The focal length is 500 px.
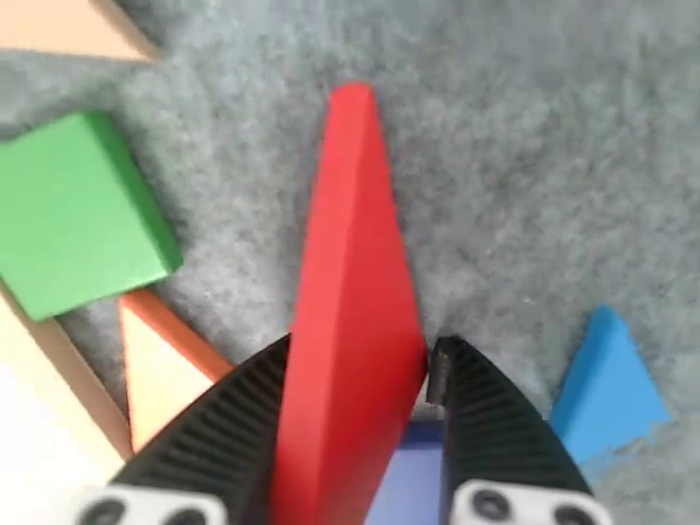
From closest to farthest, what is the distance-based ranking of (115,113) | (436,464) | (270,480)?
(270,480) < (115,113) < (436,464)

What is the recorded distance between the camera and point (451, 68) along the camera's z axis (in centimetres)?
9.7

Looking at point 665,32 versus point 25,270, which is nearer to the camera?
point 665,32

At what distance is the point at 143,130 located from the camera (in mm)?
106

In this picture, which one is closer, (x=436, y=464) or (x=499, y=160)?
(x=499, y=160)

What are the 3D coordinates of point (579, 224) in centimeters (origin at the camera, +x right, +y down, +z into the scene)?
(5.1, -0.7, 10.8)

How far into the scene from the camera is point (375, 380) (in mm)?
101

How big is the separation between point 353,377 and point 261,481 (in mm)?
23

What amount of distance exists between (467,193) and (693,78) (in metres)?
0.047

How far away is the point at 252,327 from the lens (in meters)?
0.126

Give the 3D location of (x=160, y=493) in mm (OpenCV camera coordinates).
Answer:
(-27, 35, 74)

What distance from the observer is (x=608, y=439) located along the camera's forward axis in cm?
12.8

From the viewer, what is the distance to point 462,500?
0.238ft

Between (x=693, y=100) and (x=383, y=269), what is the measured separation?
0.068m

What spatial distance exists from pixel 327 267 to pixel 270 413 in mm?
31

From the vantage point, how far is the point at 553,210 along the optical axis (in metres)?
0.108

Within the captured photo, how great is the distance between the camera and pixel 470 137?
4.06 inches

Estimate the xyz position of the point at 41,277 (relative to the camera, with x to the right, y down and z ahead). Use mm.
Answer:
(-72, 5, 118)

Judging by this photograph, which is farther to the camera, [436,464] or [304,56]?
[436,464]

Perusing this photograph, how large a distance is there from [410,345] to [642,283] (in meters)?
0.054

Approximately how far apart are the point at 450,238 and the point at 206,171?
56 mm

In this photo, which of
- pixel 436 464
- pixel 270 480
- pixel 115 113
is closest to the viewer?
pixel 270 480

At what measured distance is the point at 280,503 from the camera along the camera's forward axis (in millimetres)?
83
